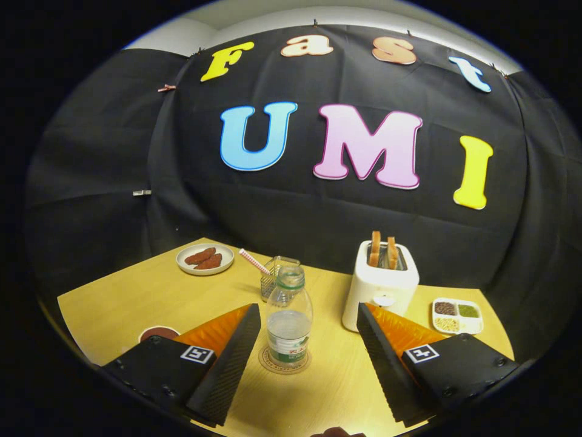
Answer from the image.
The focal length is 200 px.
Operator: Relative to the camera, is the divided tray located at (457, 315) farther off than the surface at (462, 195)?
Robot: Nope
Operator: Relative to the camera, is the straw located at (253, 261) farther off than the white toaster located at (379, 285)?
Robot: Yep
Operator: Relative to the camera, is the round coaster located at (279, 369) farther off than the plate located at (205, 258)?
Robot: Nope
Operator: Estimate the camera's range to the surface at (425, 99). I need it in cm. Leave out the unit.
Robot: 46.2
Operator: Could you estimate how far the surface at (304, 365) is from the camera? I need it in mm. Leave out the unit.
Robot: 233
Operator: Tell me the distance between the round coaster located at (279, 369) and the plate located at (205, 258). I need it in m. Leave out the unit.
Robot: 0.489
